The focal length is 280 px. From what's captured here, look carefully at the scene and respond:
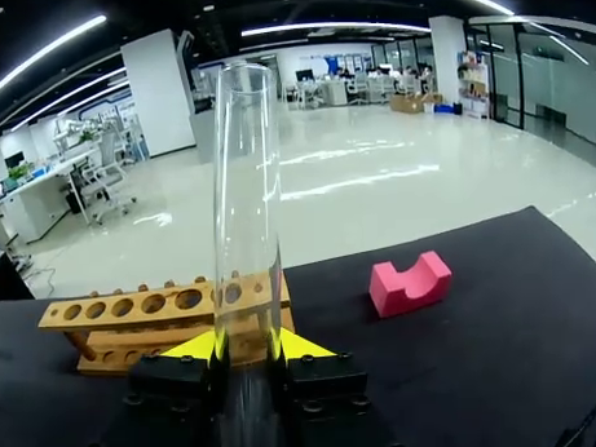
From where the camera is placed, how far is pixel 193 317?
6.90 inches

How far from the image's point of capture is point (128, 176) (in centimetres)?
373.3

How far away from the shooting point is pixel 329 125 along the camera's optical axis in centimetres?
440.2

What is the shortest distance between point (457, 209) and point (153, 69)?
485.7 centimetres

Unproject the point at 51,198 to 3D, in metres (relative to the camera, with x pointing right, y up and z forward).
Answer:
(-3.285, 0.385, 2.557)

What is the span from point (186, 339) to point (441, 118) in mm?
5830

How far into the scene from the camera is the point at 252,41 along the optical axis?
5.144 metres

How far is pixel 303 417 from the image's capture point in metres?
0.059

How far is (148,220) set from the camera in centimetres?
237.3

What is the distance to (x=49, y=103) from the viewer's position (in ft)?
12.261

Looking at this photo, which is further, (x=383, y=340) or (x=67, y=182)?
(x=67, y=182)

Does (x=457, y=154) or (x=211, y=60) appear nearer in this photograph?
(x=457, y=154)

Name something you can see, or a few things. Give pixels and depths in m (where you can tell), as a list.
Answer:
- pink block (409, 284): 0.261 m
- wooden rack (138, 311): 0.177 m
- black table (506, 359)
- glass test tube (246, 190)

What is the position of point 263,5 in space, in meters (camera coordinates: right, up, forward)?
(-0.442, 3.974, 3.778)

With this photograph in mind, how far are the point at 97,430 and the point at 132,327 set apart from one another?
122mm

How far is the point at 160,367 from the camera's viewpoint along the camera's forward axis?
2.57 inches

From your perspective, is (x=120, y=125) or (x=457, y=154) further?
(x=120, y=125)

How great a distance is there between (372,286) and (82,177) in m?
3.493
